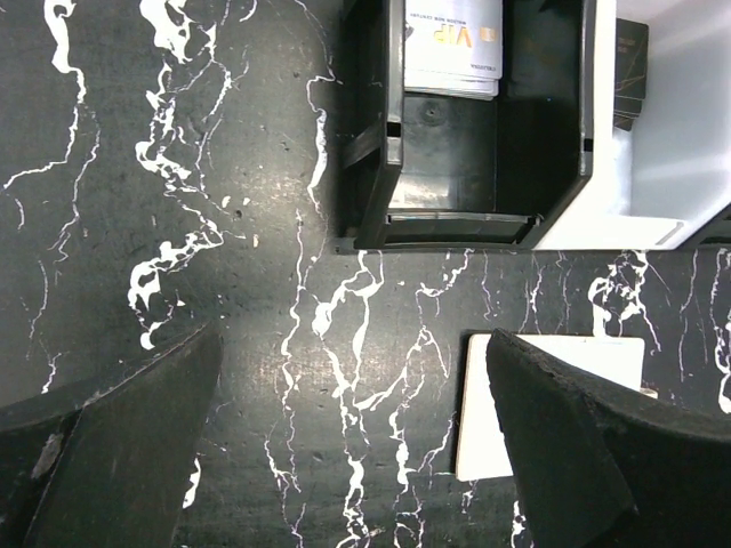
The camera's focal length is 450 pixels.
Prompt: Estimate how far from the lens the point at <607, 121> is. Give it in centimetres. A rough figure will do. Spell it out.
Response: twenty-four centimetres

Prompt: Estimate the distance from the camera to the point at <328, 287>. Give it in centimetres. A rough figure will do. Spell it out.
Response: twenty-eight centimetres

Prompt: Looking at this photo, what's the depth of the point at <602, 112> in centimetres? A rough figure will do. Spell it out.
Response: twenty-four centimetres

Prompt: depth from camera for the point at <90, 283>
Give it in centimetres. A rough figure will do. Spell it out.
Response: twenty-five centimetres

